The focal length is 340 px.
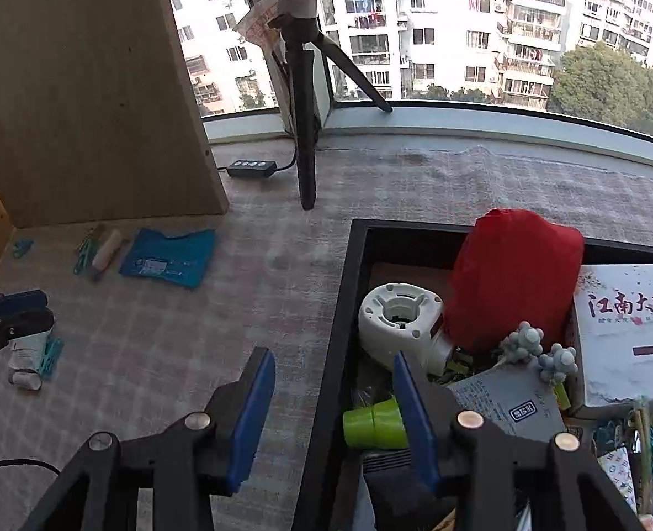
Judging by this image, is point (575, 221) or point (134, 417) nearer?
point (134, 417)

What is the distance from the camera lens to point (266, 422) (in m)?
0.237

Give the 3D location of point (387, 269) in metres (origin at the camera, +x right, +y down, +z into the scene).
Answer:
(0.052, 0.004, 0.287)

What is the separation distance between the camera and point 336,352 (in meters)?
0.211

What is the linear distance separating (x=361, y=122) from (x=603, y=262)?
314 millimetres

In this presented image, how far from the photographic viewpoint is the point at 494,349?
203 mm

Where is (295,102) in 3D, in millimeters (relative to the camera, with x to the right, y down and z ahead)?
(-28, -145, 277)

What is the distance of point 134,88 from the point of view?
264 millimetres

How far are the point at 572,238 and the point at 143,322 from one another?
0.387 meters

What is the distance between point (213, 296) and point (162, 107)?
0.193 metres

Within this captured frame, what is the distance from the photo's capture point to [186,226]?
1.208ft

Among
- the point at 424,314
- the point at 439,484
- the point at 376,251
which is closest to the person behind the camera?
the point at 439,484

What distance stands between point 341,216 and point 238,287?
0.400 ft

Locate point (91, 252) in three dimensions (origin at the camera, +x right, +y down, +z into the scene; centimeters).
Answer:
(-31.2, -1.8, 37.5)

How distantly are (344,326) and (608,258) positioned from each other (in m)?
0.228

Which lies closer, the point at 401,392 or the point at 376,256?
the point at 401,392

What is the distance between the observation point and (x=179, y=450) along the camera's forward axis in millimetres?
65

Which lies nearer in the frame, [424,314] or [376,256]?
[424,314]

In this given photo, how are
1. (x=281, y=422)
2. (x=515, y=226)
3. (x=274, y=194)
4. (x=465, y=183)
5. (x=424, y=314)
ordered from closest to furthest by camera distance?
1. (x=515, y=226)
2. (x=424, y=314)
3. (x=281, y=422)
4. (x=465, y=183)
5. (x=274, y=194)

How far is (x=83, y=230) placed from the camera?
0.415m

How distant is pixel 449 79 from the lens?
0.358 meters

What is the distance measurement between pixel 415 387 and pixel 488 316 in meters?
0.125

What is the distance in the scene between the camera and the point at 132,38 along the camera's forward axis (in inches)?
8.89
